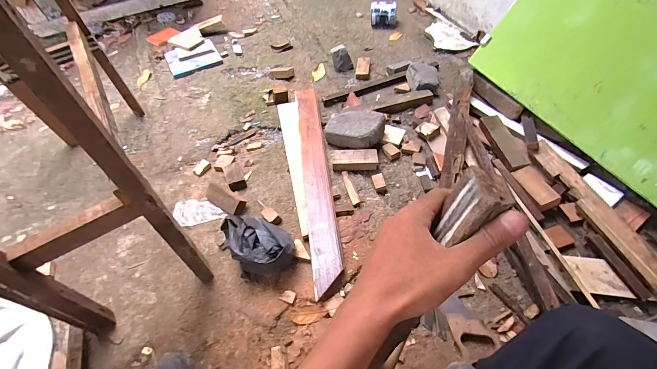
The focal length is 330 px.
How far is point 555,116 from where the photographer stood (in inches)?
41.33

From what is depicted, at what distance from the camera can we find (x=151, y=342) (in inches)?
33.62

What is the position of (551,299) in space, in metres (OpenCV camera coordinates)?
(0.505, 0.262, 0.745)

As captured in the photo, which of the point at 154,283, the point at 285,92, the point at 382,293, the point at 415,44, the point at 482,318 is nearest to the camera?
the point at 382,293

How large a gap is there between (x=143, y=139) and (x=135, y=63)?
2.159 feet

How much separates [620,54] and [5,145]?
7.521ft

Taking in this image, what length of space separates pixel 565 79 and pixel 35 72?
1.277 m

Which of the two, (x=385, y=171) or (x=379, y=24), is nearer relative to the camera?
(x=385, y=171)

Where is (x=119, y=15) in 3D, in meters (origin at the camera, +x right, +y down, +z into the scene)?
(-1.282, -1.039, 2.015)

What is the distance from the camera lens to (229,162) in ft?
3.905

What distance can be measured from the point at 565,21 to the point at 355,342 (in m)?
1.238

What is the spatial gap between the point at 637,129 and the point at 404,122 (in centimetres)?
66.6

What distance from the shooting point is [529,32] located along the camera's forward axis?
1101 millimetres

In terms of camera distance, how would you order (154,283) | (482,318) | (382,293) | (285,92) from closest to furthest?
(382,293) < (482,318) < (154,283) < (285,92)

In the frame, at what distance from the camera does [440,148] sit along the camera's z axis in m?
1.110

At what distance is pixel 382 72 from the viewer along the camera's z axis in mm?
1482

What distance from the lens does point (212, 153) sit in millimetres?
1260

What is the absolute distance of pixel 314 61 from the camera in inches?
61.76

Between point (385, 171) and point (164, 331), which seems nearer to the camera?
point (164, 331)

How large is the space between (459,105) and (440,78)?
0.305 metres

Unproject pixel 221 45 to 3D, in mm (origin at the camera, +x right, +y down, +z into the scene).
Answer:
(-560, -729, 1722)

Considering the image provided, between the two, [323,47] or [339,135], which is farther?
[323,47]

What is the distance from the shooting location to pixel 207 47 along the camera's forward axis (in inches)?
66.33
